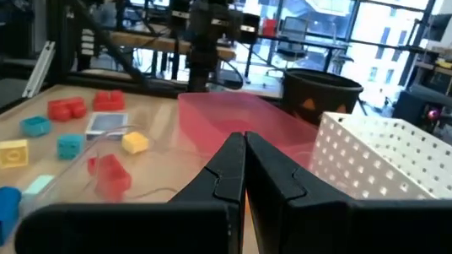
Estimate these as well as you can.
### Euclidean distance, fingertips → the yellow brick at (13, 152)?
approx. 39.3 centimeters

